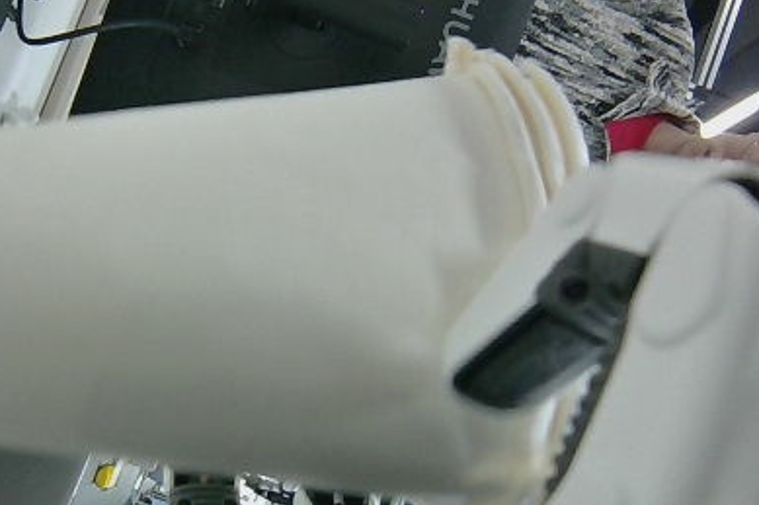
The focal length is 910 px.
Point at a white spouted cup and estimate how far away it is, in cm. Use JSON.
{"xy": [217, 295], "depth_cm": 17.6}
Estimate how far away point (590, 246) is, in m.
0.10
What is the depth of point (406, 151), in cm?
18.0
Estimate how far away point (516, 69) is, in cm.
19.4
